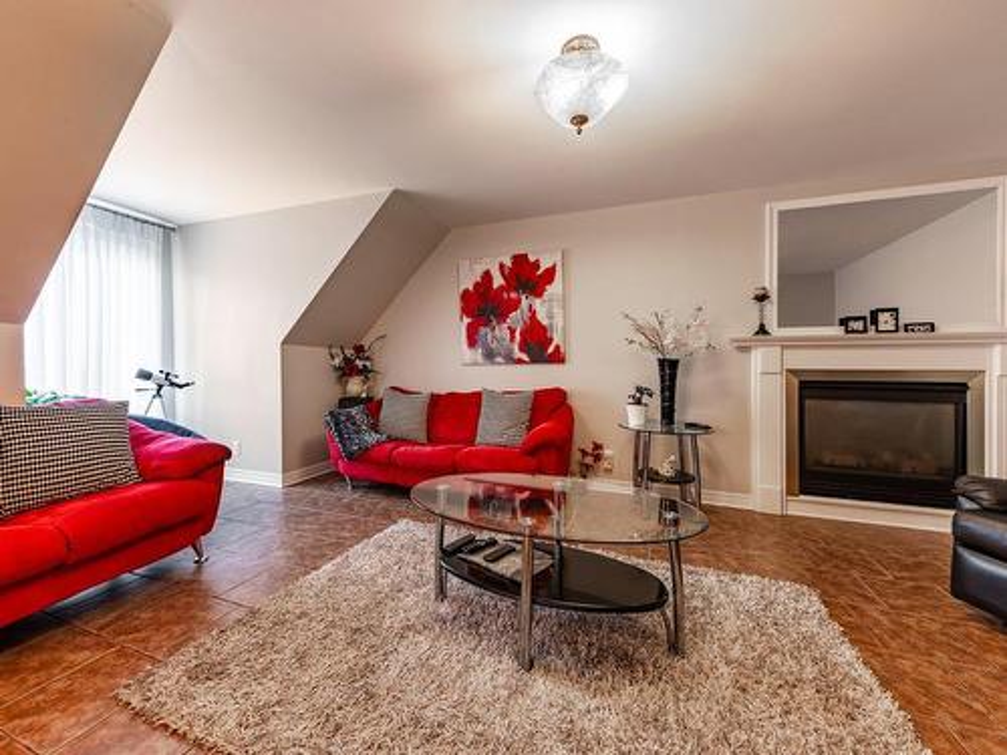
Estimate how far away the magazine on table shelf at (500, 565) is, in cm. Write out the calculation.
Opposite edges: (460, 554), (538, 574)
True size ≈ 32.2 cm
Size in pixels = sqrt((538 - 460)^2 + (574 - 554)^2) = 81 px
Focal length ≈ 450 px
Distance from the camera = focal length * true size / size in pixels = 450 * 32.2 / 81 = 178.9 cm
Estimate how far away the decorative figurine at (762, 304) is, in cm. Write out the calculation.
Opposite edges: (761, 285), (761, 335)
True size ≈ 36.5 cm
Size in pixels = 335 - 285 = 50 px
Distance from the camera = focal length * true size / size in pixels = 450 * 36.5 / 50 = 328.5 cm
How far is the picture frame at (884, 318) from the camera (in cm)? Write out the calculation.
Opposite edges: (869, 320), (899, 320)
True size ≈ 20.0 cm
Size in pixels = 899 - 869 = 30 px
Distance from the camera = focal length * true size / size in pixels = 450 * 20.0 / 30 = 300.0 cm
